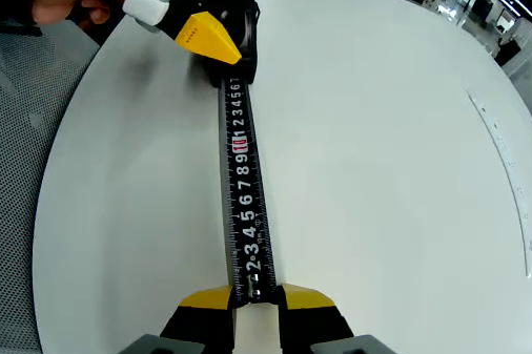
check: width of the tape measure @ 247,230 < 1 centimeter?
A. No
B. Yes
A. No
